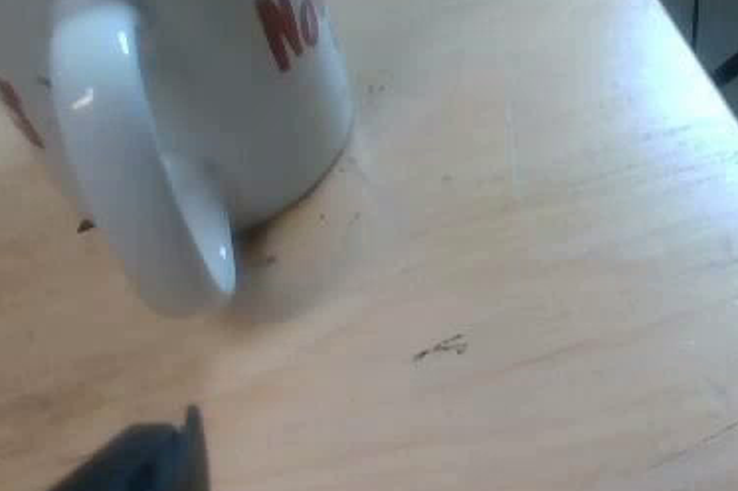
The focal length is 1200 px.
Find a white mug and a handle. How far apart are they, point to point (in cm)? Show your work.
White mug: at (181, 14), depth ~ 24.5 cm
Handle: at (151, 198), depth ~ 22.6 cm
Difference in the image plane ~ 3.8 cm
Depth difference = 24.5 - 22.6 = 1.9 cm
Straight-line distance = sqrt(difference in the image plane**2 + depth difference**2) = sqrt(3.8**2 + 1.9**2) = 4.2 cm
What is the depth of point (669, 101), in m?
0.305
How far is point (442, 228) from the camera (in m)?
0.289
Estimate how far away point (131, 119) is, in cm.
22.0
